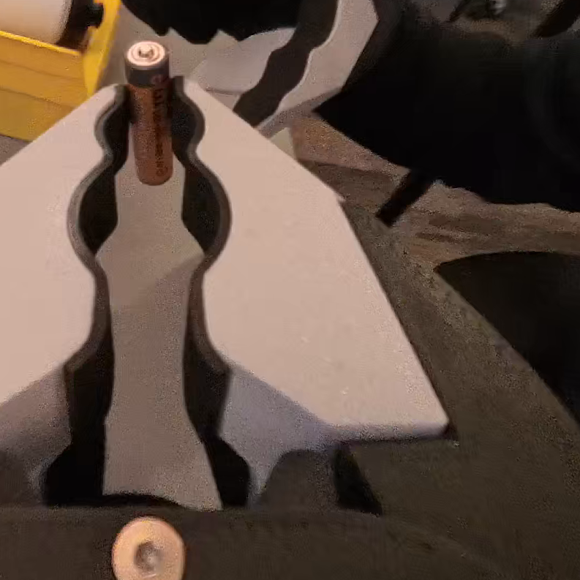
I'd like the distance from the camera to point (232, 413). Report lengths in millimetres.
The camera is 76 millimetres from point (232, 413).
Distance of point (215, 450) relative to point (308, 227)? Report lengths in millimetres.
My estimate is 279 millimetres.
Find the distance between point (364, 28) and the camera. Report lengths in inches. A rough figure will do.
8 inches, roughly.
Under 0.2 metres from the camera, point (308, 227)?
Yes
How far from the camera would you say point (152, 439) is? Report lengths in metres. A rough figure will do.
0.34 metres from the camera.
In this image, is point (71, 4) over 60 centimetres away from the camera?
No
